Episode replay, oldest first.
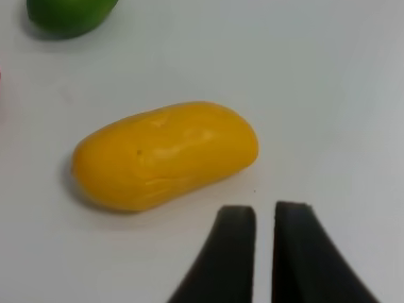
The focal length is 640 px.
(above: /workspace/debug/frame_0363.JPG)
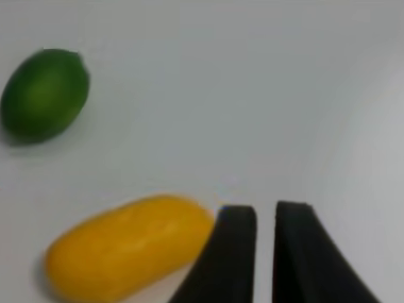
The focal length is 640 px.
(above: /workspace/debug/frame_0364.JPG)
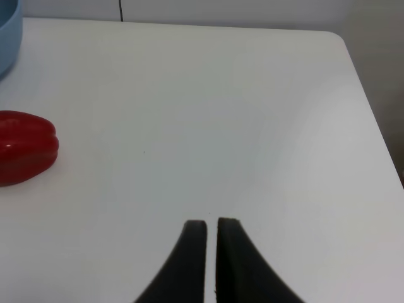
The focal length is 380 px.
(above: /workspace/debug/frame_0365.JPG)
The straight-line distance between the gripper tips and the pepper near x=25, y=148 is 32.8cm.
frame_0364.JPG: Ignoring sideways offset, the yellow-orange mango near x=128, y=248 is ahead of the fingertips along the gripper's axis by 24.2cm.
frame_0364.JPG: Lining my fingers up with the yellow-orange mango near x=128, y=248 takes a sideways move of 7.8cm left.
